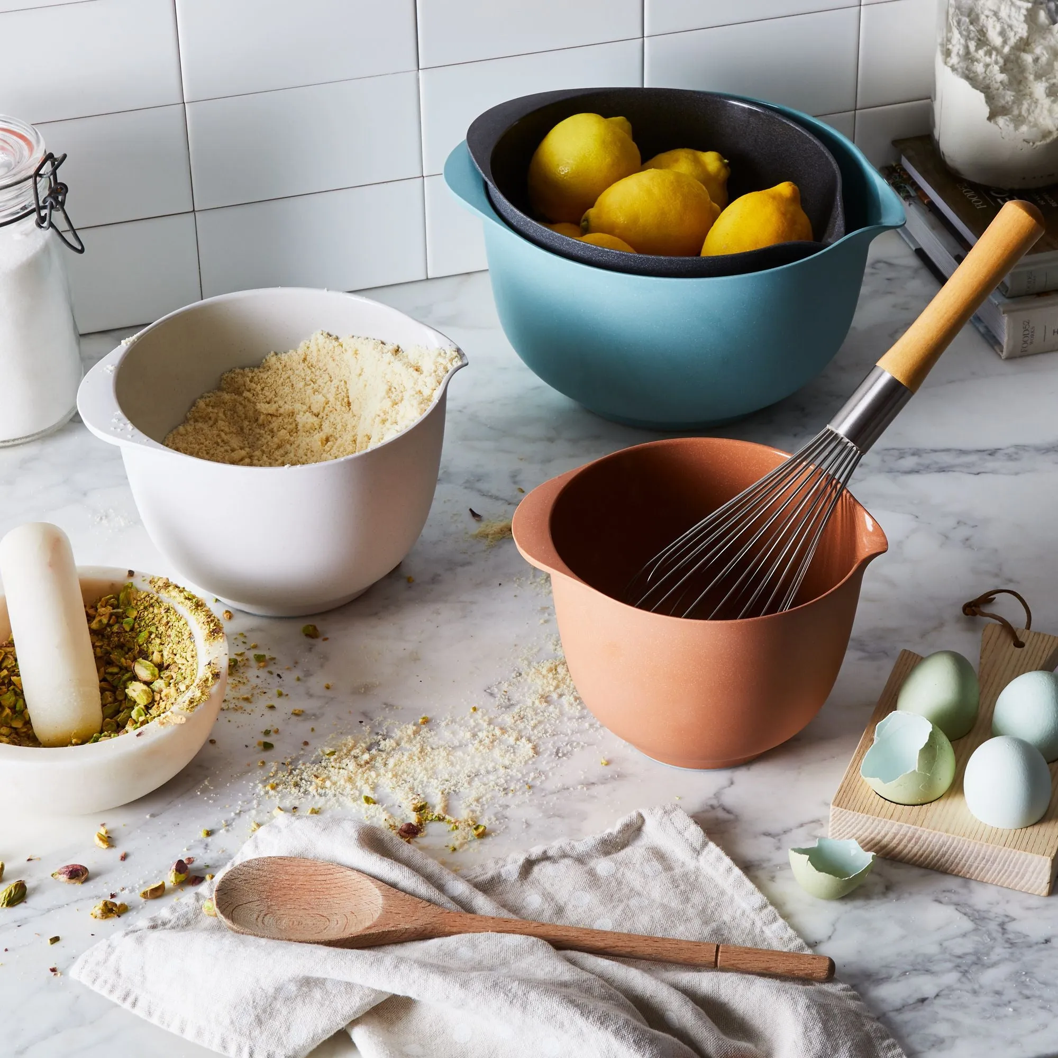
**Question:** depth from camera for the dark grey bowl at column 657, row 132
**Answer:** It's 1397 mm away.

**Question:** Say whether the teal mixing bowl at column 682, row 316 sits closer to the lens than the wooden spoon does. Reply YES or NO.
**Answer:** NO

**Question:** What distance separates the terracotta mixing bowl at column 684, row 656 from the camera?
**Answer:** Roughly 1022 mm from the viewpoint.

**Question:** Depth of the whisk from the viewer?
**Answer:** Somewhere near 1098 mm.

**Question:** Is the spot at pixel column 234, row 908 less than 2000 mm away from where the picture was taken? Reply YES or NO.
**Answer:** YES

**Question:** Can you tell me whether the spot at pixel column 823, row 402 or the spot at pixel column 878, row 848 is closer to the camera?
**Answer:** The closer one is the spot at pixel column 878, row 848.

